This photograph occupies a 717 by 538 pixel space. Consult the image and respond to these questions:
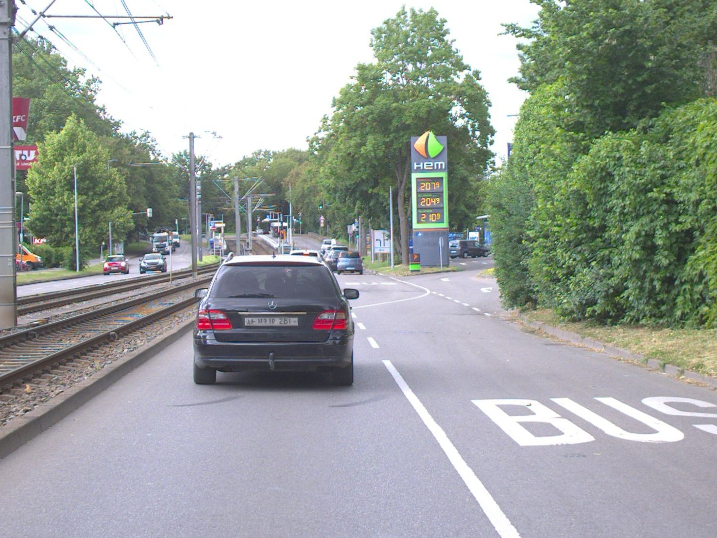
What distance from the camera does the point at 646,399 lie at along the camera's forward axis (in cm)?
1704

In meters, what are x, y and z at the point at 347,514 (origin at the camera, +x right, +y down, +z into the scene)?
(-0.06, 1.42, 9.70)

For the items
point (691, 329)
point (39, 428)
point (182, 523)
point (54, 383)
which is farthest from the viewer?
point (691, 329)

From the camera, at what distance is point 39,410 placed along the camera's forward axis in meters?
14.6

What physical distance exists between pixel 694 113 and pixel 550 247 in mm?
5198

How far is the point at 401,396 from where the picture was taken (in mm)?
17769

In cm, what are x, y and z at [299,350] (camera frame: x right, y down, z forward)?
(-61, 84, 1722)

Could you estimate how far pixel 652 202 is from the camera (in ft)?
84.0

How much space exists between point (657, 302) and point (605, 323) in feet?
6.92

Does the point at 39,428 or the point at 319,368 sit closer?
the point at 39,428

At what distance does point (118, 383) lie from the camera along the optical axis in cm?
1777

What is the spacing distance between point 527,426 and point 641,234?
11627mm

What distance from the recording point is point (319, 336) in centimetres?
1723

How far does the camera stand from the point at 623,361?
2279 centimetres

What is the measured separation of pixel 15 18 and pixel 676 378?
54.5ft

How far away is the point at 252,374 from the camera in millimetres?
17335

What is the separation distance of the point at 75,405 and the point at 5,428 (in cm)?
175

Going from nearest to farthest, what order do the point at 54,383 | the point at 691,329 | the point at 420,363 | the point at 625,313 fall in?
the point at 54,383 → the point at 420,363 → the point at 691,329 → the point at 625,313

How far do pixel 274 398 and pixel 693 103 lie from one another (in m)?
13.0

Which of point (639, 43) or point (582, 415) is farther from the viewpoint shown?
point (639, 43)

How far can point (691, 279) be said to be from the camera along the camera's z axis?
83.6 ft

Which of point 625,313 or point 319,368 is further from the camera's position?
point 625,313

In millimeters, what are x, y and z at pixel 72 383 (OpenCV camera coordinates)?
(-3067, 1224, 17797)
